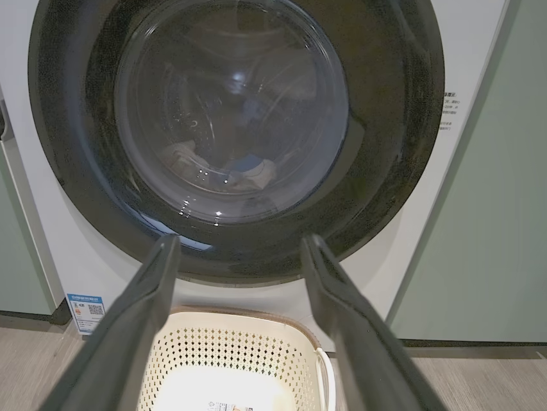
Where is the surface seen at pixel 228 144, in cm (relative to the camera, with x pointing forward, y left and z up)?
(43.2, 6.2, 8.3)

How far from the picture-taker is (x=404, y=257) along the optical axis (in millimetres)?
517

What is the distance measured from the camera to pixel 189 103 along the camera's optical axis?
1.314ft

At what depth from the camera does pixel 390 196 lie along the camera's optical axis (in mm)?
405

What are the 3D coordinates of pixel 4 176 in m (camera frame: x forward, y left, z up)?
(0.421, 0.396, 0.043)

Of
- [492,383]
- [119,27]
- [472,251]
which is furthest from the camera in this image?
[492,383]

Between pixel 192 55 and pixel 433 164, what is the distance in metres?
0.337

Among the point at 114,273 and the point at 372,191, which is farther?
the point at 114,273

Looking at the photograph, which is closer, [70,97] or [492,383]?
[70,97]

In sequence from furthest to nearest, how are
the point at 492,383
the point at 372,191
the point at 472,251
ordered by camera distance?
the point at 492,383
the point at 472,251
the point at 372,191

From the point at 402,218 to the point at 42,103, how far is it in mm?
493

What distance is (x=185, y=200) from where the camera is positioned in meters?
0.460

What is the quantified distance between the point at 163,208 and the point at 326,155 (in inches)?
9.30

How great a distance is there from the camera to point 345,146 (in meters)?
0.390

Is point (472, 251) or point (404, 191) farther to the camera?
point (472, 251)

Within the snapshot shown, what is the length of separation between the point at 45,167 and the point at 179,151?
19.4 centimetres

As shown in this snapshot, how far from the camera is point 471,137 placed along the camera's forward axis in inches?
16.26

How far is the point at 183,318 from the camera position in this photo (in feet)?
1.799

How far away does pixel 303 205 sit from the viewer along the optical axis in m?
0.436

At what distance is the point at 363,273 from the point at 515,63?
34.2 centimetres

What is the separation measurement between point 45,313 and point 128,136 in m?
0.430

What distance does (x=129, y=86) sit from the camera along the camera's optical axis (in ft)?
1.236

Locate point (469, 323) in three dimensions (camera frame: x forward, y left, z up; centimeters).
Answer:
(61.2, -35.8, -21.6)
